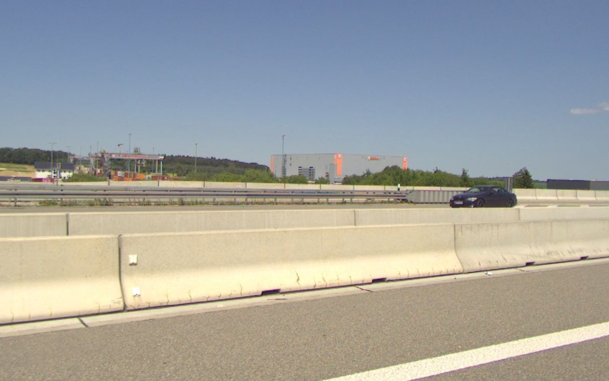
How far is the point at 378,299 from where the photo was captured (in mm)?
6797

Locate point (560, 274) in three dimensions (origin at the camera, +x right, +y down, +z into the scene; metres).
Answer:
(4.19, 1.34, 9.48)

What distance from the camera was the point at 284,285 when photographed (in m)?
7.10

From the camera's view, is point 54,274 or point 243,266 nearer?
point 54,274

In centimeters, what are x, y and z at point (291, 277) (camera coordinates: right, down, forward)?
(-20, 114, 726)

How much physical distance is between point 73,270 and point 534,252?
8957mm

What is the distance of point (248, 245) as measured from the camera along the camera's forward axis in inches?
273

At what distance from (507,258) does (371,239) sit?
337 centimetres

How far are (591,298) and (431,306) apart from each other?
97.9 inches

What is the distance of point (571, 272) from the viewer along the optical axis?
9.71 meters

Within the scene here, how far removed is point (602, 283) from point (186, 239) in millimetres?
6507

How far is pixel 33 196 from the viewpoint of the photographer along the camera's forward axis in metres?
22.8

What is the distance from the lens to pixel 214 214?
9.31m

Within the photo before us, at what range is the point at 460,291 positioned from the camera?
768cm

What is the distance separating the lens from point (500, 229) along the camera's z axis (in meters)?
10.5

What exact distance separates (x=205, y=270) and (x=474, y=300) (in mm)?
3445

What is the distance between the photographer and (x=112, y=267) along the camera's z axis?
5778mm

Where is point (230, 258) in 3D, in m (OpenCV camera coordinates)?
(-0.98, 0.84, 6.77)

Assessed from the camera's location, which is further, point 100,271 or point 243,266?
point 243,266

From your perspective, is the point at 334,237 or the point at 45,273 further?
the point at 334,237

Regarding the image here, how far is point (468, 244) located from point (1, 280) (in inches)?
303

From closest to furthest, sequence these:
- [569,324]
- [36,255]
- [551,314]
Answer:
[36,255] → [569,324] → [551,314]

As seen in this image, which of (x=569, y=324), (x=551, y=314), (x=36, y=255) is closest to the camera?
(x=36, y=255)
